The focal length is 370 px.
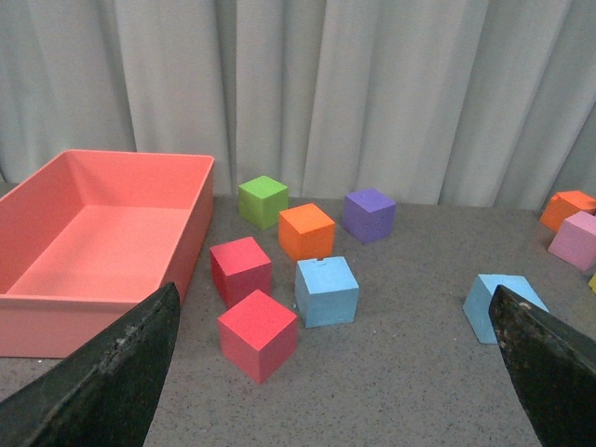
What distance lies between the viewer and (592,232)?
0.562 metres

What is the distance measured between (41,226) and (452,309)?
593 millimetres

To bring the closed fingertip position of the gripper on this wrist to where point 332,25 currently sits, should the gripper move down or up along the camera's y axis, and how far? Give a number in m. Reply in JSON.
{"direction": "up", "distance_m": 0.313}

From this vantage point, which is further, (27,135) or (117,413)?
(27,135)

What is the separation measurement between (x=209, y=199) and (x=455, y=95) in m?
0.441

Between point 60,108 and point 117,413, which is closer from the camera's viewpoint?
point 117,413

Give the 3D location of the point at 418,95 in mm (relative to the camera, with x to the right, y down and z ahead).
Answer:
(200, -220, 611)

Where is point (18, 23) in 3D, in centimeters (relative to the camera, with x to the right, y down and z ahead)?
(-42.9, -31.5, 56.8)

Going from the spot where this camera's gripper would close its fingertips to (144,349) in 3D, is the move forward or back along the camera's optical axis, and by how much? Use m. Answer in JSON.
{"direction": "back", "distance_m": 0.022}

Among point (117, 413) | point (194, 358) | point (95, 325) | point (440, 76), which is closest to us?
point (117, 413)

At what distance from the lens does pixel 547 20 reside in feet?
1.803

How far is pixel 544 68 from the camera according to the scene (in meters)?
0.588

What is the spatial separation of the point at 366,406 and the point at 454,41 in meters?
0.526

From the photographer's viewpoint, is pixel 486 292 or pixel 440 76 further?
pixel 440 76

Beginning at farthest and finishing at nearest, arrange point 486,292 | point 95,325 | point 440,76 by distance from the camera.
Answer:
point 440,76 → point 486,292 → point 95,325

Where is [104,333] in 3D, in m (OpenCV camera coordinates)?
(-0.040, 0.022, 0.077)

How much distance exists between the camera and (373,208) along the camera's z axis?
58.7cm

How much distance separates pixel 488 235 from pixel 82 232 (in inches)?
27.14

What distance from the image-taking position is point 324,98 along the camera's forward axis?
23.55 inches

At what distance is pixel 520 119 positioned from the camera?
0.627 m

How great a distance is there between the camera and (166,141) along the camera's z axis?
2.179 feet

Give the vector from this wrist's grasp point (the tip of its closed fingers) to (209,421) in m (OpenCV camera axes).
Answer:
(-0.093, 0.164, 0.248)

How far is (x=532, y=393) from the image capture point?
0.274 feet

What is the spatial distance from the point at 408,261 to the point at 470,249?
4.92 inches

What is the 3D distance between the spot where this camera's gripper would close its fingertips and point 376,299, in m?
0.421

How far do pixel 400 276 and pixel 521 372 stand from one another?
47.5cm

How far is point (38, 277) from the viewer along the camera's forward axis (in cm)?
50.3
